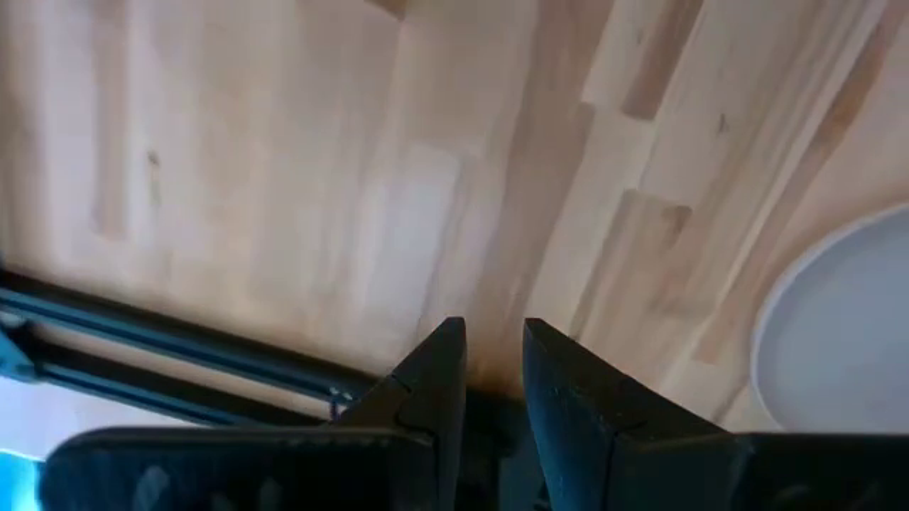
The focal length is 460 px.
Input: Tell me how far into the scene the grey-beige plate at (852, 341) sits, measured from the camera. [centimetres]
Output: 30.3cm.
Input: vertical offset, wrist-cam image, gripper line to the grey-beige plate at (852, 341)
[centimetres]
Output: 10.0cm down.
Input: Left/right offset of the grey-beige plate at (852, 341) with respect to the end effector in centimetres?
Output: 25.3cm right.
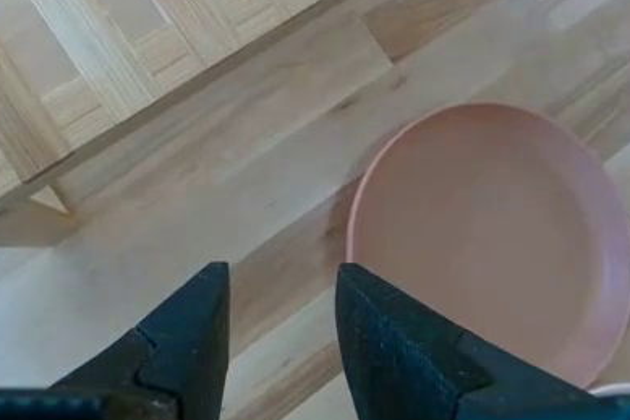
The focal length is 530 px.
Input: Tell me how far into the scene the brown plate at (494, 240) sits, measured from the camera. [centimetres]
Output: 33.3cm.
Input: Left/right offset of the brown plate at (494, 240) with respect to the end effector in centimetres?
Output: 15.1cm right.
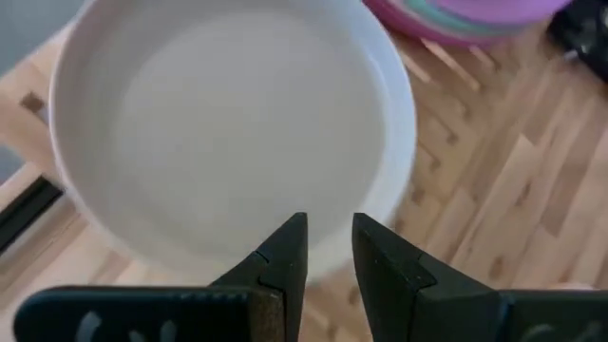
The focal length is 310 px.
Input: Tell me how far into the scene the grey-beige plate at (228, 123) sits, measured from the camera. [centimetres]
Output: 17.0cm.
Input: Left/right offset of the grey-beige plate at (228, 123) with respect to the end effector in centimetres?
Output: 5.3cm left.
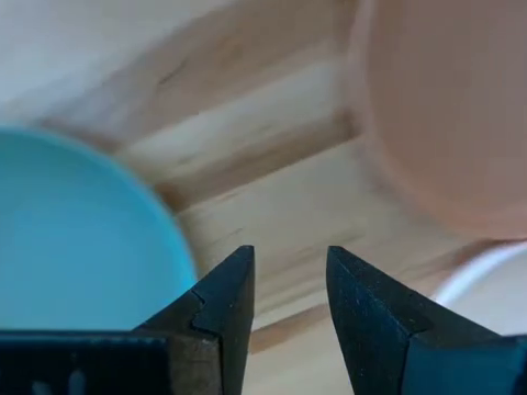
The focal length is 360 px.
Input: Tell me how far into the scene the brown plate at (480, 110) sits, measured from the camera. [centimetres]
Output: 19.9cm.
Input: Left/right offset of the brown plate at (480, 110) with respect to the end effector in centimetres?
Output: 11.2cm right.
